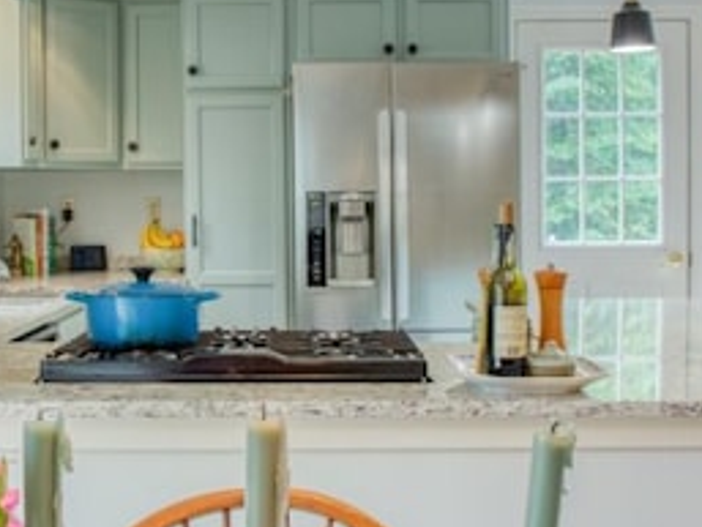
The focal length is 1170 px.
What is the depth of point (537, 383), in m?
1.988
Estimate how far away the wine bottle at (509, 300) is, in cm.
203.5
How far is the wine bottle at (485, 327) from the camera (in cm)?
205.9
